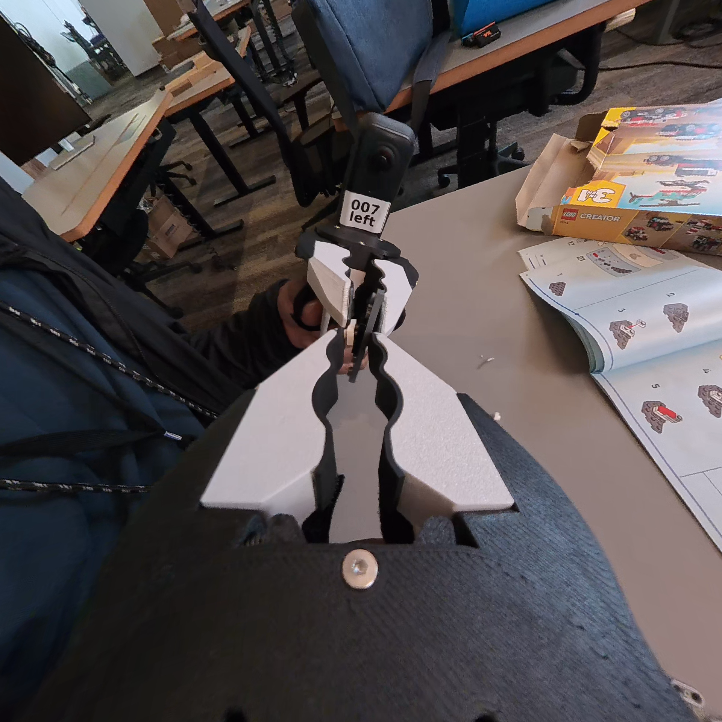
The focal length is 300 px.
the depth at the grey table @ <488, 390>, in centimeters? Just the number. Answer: 32
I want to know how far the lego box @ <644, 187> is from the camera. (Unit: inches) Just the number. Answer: 13
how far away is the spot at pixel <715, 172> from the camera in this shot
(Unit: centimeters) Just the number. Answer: 31
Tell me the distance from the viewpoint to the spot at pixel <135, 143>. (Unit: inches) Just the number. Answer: 52
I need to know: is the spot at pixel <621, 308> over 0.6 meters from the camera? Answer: No.
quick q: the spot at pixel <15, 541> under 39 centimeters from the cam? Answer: Yes.
